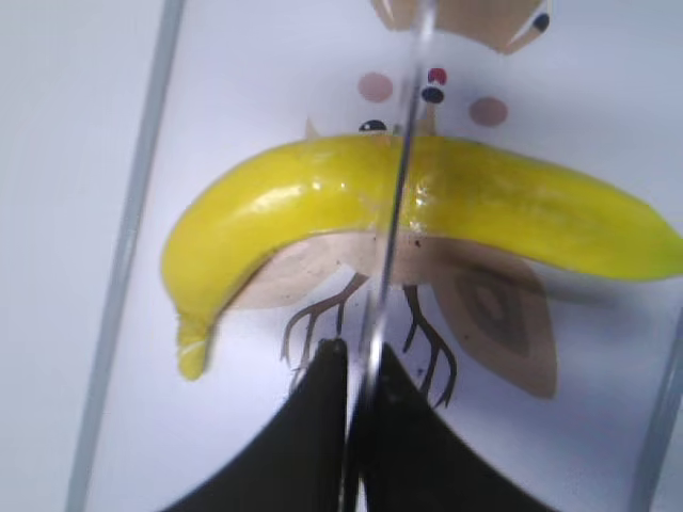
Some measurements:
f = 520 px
* **the point at column 582, row 350 vs the point at column 363, row 170 closest:** point at column 363, row 170
* **the point at column 566, row 66 vs the point at column 338, row 191 closest:** point at column 338, row 191
* **the point at column 324, row 125 depth from viewpoint (cm):** 19.4
* **the point at column 82, row 32 range from camera (cm):** 20.2
* **depth to the point at column 535, row 429 (cm):** 19.4
* **distance between the point at column 566, row 66 and the point at column 324, row 125 (cm):** 8.7
